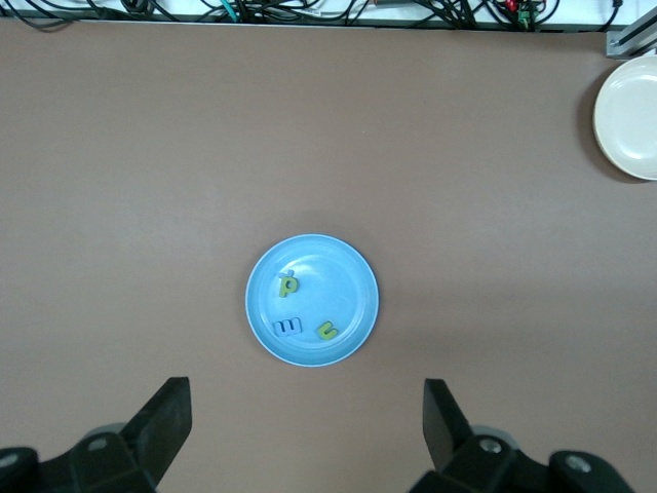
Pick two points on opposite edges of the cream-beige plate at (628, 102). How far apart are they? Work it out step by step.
Physical size ≈ 17.0 cm
Opposite edges: (624, 63), (624, 172)
Size in the image = 172 - 63 = 109 px
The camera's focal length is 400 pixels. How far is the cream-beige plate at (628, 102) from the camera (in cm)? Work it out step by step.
Distance from the camera = focal length · physical size / size in the image = 400 · 17.0 / 109 = 62.4 cm
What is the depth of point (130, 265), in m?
0.612
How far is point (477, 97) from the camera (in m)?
0.639
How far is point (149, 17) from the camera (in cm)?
61.6
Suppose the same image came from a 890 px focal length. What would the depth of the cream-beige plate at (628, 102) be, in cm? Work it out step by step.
Distance from the camera = focal length · physical size / size in the image = 890 · 17.0 / 109 = 138.8 cm
